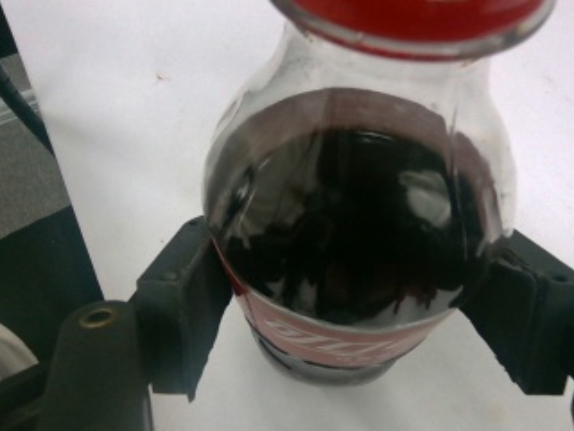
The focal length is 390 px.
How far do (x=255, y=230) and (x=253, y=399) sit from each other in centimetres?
13.7

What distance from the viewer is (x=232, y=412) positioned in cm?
18.0

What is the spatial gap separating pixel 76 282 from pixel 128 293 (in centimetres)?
13.1

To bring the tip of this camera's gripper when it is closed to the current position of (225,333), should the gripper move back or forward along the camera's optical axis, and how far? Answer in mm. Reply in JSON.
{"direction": "forward", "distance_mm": 86}

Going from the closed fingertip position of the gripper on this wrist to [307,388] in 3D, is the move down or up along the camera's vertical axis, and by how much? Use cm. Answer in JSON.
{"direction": "down", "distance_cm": 7.5}

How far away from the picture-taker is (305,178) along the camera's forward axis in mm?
67

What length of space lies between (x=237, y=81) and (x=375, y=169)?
0.786 feet

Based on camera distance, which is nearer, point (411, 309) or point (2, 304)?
point (411, 309)

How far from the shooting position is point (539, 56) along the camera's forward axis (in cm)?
27.1

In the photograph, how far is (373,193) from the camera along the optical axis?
0.066 m

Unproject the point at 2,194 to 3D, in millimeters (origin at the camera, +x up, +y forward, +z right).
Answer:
(56, 1083, -766)

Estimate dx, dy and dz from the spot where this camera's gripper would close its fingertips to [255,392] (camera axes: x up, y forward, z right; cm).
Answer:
(-7.6, 7.1, -2.9)

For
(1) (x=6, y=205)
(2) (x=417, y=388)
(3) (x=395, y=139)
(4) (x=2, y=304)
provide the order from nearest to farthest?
1. (3) (x=395, y=139)
2. (2) (x=417, y=388)
3. (4) (x=2, y=304)
4. (1) (x=6, y=205)

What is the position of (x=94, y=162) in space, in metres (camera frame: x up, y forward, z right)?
(0.034, 0.259, -0.125)

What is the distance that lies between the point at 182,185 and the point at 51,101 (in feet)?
0.433

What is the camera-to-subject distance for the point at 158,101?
280 millimetres

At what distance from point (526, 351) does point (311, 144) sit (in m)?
0.059

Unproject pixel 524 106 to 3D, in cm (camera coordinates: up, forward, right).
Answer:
(7.2, 24.9, 15.8)

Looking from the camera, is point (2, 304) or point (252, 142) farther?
point (2, 304)

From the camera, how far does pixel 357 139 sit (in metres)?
0.066

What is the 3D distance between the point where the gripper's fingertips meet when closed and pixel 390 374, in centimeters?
10.2

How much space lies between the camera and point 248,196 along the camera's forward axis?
0.073 m

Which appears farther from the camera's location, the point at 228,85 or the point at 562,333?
the point at 228,85

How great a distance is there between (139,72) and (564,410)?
0.329m

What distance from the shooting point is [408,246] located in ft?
0.222

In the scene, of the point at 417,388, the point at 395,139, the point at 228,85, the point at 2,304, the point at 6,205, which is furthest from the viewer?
the point at 6,205

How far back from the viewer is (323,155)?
67 millimetres
